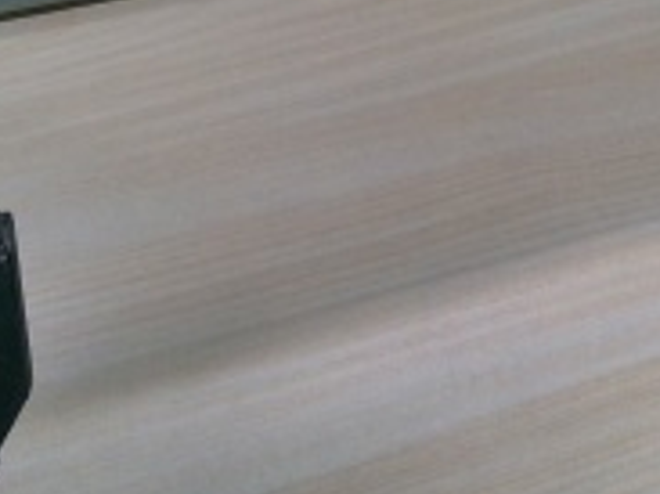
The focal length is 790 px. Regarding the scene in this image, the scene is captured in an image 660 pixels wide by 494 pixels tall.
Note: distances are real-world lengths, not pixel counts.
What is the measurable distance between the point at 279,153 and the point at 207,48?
37 millimetres

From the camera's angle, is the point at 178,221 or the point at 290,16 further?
the point at 290,16

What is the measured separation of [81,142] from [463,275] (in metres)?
0.093

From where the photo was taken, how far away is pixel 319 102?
19.4 cm

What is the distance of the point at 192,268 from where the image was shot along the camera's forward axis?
0.554ft

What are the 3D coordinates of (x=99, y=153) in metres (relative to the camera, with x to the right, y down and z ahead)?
(-0.053, -0.022, 0.180)

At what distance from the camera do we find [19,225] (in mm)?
169

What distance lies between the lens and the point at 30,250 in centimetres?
16.7

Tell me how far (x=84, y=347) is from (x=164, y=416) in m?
0.022

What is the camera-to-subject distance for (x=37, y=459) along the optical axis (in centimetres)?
14.7

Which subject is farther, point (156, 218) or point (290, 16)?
point (290, 16)

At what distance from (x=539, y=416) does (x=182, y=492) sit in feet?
0.237

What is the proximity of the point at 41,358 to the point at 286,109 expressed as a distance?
0.081 metres

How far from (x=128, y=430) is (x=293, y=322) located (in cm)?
3.9

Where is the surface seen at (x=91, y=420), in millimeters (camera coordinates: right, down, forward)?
(-45, 33, 152)

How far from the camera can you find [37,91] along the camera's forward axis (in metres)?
0.186

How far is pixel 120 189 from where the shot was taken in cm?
17.6

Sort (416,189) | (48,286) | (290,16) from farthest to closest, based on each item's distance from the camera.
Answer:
(290,16), (416,189), (48,286)

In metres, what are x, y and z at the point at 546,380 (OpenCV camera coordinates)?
(0.045, 0.028, 0.166)

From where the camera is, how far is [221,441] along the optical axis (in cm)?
15.3

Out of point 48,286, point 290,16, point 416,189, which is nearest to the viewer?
point 48,286

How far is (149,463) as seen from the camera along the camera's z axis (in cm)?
14.9

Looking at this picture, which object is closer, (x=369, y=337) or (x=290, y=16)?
(x=369, y=337)
